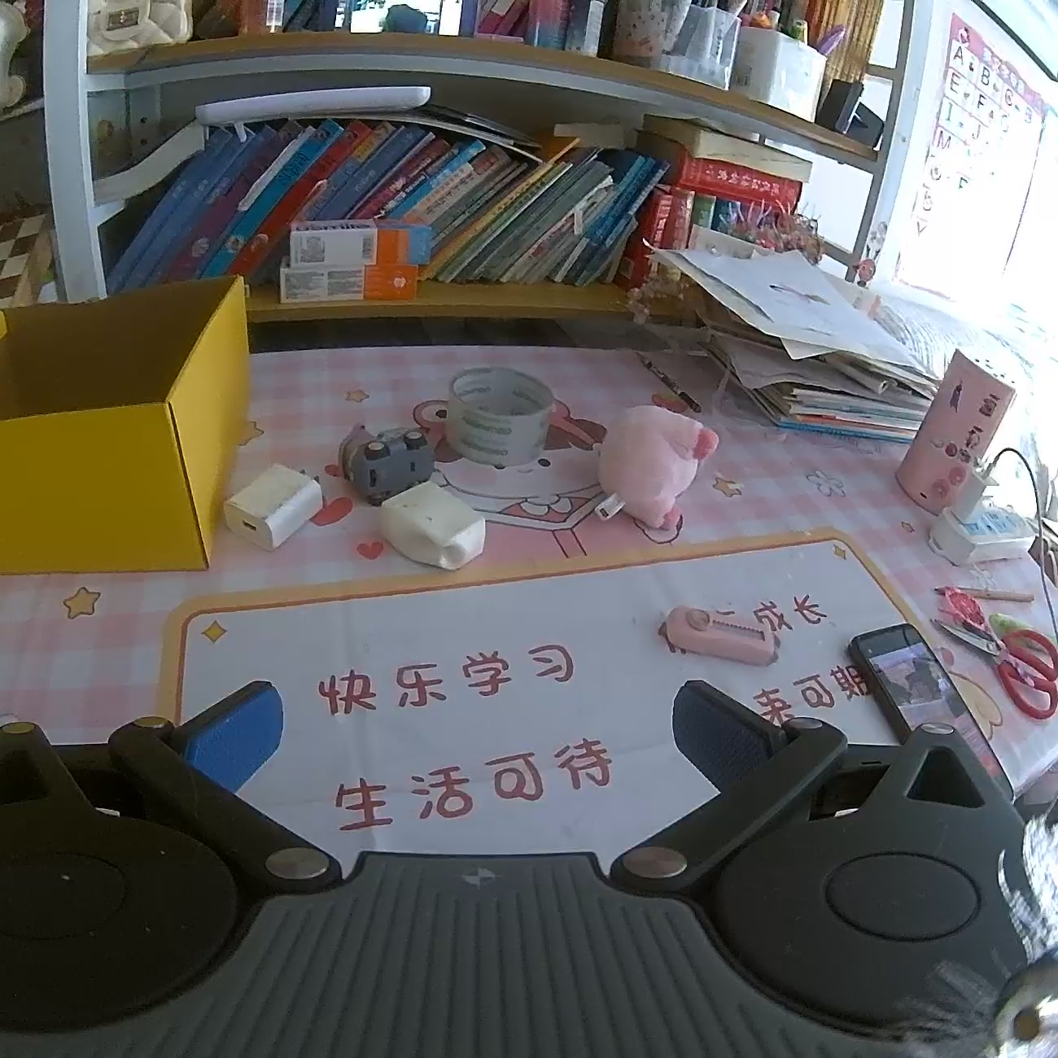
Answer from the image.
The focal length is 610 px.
**Question:** Suppose a haze effect is added that grows stronger toward the top of the picture; which of the phone @ (919, 684) or the plugged charger @ (970, 492) looks hazier?
**Answer:** the plugged charger

**Question:** After turning the printed photo 180 degrees, which side of the phone @ (919, 684) is the pink plush pig @ (646, 469) on, right or left?
**Answer:** right

**Question:** Relative to the empty yellow cardboard box @ (56, 481), is steering to the right a move away from or toward it?
**Answer:** away from

**Question:** If I pad the canvas so the phone @ (919, 684) ends up centred, which side needs the extra padding, right or left?
**Answer:** right

**Question:** Dragging a cursor across the photo from the left edge to the right edge, which would it pass first, the grey toy car @ (387, 465) or the small pink gadget @ (721, 640)?
**Answer:** the grey toy car

**Question:** If you packed items into a bag while scanning the picture left to right, would the pink plush pig @ (646, 469) go in after the white charger @ (273, 505)?
**Answer:** yes

